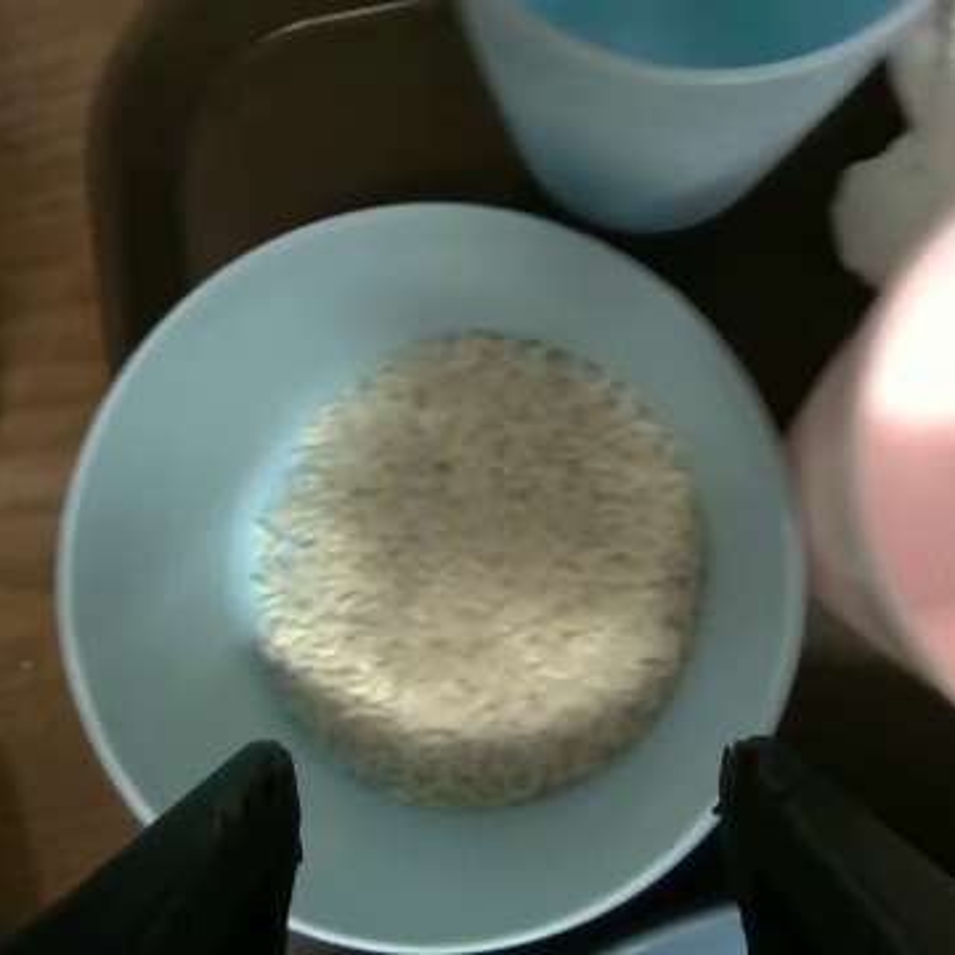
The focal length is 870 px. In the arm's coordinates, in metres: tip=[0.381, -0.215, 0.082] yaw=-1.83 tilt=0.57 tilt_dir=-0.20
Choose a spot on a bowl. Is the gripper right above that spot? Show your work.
Bowl: pixel (425, 879)
Going straight down, the gripper lands at: (519, 692)
Gap right in the image: about -0.016 m
Gap up in the image: about -0.030 m
Image right, in the arm's axes = (cos(yaw), sin(yaw)) = (cos(-1.83), sin(-1.83)) = (-0.256, -0.967)
Image up, in the arm's axes = (-sin(yaw), cos(yaw)) = (0.967, -0.256)
Move = gap right * image right + gap up * image up = -0.016 * (-0.256, -0.967) + (-0.030) * (0.967, -0.256) = (-0.025, 0.023) m
New position = tip + move = (0.381, -0.215) + (-0.025, 0.023) = (0.356, -0.192) m
Distance to move = sqrt((-0.025)^2 + 0.023^2) = 0.034 m
Lined up (within 0.02 m)? 0.034 >= 0.02, so no
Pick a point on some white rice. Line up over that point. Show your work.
White rice: pixel (478, 561)
Going straight down, the gripper lands at: (519, 692)
Gap right in the image: about -0.009 m
Gap up in the image: about 0.026 m
Image right, in the arm's axes = (cos(yaw), sin(yaw)) = (cos(-1.83), sin(-1.83)) = (-0.256, -0.967)
Image up, in the arm's axes = (-sin(yaw), cos(yaw)) = (0.967, -0.256)
Move = gap right * image right + gap up * image up = -0.009 * (-0.256, -0.967) + 0.026 * (0.967, -0.256) = (0.027, 0.002) m
New position = tip + move = (0.381, -0.215) + (0.027, 0.002) = (0.408, -0.213) m
Distance to move = sqrt(0.027^2 + 0.002^2) = 0.027 m
Lined up before the move (within 0.02 m)? 0.027 >= 0.02, so no
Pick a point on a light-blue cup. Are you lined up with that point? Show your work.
Light-blue cup: pixel (659, 94)
Going straight down, the gripper lands at: (519, 692)
Gap right in the image: about 0.019 m
Gap up in the image: about 0.085 m
Image right, in the arm's axes = (cos(yaw), sin(yaw)) = (cos(-1.83), sin(-1.83)) = (-0.256, -0.967)
Image up, in the arm's axes = (-sin(yaw), cos(yaw)) = (0.967, -0.256)
Move = gap right * image right + gap up * image up = 0.019 * (-0.256, -0.967) + 0.085 * (0.967, -0.256) = (0.077, -0.040) m
New position = tip + move = (0.381, -0.215) + (0.077, -0.040) = (0.458, -0.255) m
Distance to move = sqrt(0.077^2 + (-0.040)^2) = 0.087 m
Lined up (within 0.02 m)? 0.087 >= 0.02, so no
